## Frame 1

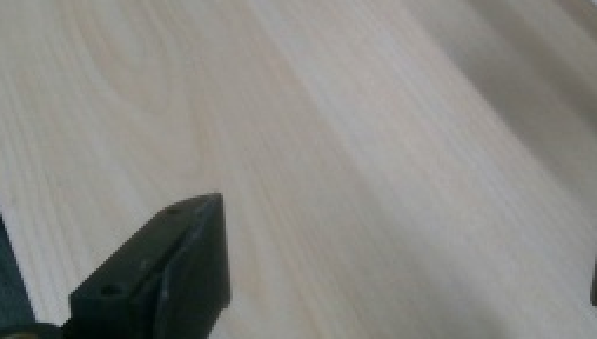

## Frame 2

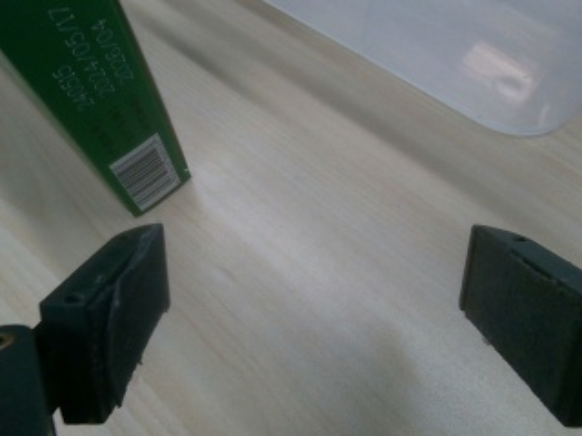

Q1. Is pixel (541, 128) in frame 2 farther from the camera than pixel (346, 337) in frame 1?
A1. Yes

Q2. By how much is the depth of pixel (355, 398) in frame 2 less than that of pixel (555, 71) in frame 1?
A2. 44 mm

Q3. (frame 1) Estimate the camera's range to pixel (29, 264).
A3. About 174 mm

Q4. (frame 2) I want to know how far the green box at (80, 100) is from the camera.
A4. About 101 mm

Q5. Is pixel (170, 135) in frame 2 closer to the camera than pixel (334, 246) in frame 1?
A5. Yes

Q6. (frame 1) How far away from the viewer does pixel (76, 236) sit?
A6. About 175 mm

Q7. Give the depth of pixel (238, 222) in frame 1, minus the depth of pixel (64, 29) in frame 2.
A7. 80 mm

